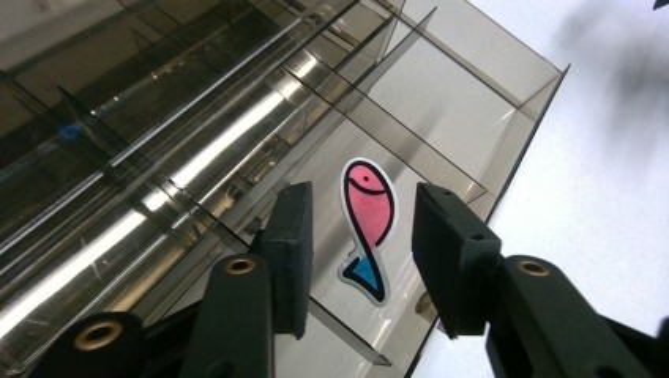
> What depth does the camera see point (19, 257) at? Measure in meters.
Depth: 0.159 meters.
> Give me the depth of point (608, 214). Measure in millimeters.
It's roughly 246 millimeters from the lens.
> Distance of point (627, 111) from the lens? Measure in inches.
Roughly 11.9 inches from the viewpoint.
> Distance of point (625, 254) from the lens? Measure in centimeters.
It's roughly 23.4 centimeters from the lens.
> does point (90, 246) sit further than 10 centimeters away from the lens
Yes.
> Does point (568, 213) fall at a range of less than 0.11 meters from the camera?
No.
